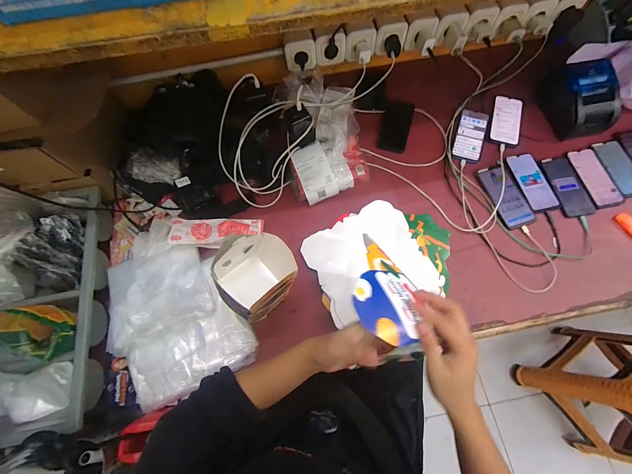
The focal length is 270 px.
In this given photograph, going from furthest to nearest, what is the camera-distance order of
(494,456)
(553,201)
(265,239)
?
(553,201) → (265,239) → (494,456)

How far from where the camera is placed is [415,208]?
2.255ft

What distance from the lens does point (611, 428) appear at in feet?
3.86

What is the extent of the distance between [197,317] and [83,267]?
0.833ft

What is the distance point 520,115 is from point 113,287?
1.12m

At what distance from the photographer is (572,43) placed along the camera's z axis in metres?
0.80

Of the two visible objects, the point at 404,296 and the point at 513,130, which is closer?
the point at 404,296

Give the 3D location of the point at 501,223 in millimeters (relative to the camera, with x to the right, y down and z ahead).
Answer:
(449, -34, 663)

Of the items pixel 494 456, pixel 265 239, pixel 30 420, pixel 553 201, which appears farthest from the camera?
pixel 553 201

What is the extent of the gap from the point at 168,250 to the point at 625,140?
1.20 metres

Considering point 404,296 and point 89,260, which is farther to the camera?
point 89,260

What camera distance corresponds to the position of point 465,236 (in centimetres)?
66.1

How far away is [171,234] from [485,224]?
73.4 centimetres

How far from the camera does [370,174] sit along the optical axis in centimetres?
70.7

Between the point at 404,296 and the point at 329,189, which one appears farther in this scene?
the point at 329,189

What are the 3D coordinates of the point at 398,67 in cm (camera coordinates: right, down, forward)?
(23.8, -48.9, 78.8)

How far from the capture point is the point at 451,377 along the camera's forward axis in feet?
0.97

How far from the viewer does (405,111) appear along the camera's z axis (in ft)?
2.45

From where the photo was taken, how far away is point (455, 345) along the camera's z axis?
301mm

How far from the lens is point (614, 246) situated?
0.65m

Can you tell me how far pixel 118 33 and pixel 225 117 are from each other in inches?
13.40

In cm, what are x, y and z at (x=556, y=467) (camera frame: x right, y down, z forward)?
(106.7, 102.1, 121.1)

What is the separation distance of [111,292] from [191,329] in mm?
199
